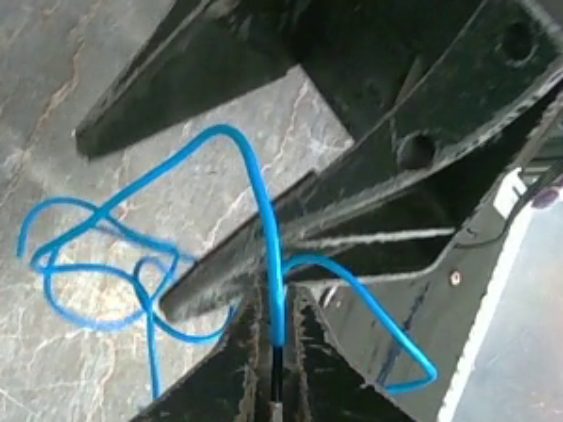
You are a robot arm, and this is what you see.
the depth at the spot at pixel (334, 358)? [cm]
approx. 10.3 centimeters

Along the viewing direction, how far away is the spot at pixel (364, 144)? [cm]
approx. 17.0 centimeters

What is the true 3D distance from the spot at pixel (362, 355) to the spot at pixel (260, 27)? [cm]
approx. 13.1 centimeters

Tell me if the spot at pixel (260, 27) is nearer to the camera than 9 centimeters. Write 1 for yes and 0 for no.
0

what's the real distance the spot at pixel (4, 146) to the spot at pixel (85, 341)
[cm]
approx. 8.4 centimeters

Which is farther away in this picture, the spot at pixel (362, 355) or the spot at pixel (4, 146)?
the spot at pixel (4, 146)

